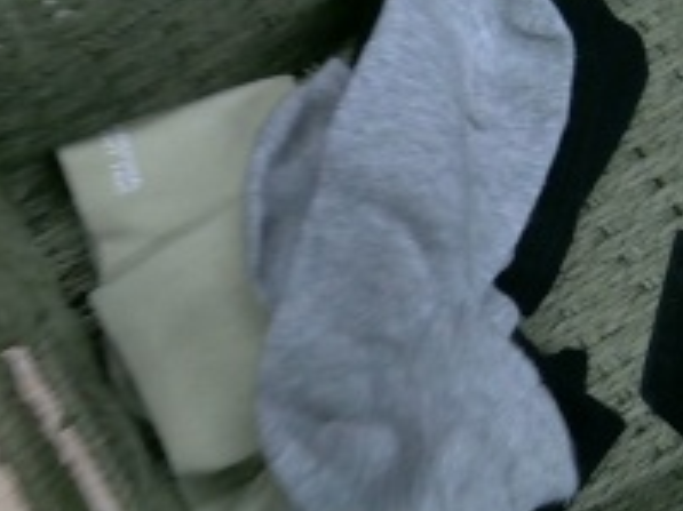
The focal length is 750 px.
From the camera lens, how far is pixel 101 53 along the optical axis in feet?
0.776

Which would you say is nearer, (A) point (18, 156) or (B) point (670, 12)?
(A) point (18, 156)

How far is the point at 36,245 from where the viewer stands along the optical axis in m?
0.217

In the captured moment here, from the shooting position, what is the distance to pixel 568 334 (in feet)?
0.810

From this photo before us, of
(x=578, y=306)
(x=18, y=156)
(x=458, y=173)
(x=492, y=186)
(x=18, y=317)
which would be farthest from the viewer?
(x=578, y=306)

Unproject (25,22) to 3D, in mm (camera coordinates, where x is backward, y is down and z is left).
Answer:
(-201, -67, 90)

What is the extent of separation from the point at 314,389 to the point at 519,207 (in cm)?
8.0

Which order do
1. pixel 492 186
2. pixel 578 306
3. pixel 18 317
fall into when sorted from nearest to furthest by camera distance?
pixel 18 317, pixel 492 186, pixel 578 306

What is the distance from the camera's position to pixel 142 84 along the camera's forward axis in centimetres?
23.5

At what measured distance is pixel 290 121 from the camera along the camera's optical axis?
0.194 metres

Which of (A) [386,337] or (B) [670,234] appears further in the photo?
(B) [670,234]

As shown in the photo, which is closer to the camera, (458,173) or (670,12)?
(458,173)

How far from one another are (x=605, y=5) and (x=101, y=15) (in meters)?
0.159

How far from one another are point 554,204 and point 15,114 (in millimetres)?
167

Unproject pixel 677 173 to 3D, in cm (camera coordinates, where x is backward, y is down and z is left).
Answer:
(-25.7, -2.7, -10.7)

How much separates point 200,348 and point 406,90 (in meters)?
0.083

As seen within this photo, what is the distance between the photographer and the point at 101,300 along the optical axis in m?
0.196

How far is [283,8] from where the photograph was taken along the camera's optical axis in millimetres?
245

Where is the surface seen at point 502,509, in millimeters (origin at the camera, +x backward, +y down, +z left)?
(-151, 50, -31)

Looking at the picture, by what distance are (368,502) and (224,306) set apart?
66 millimetres

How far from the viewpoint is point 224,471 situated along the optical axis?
196 millimetres

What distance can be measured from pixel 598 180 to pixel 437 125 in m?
0.078

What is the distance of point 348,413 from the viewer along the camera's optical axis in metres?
0.160
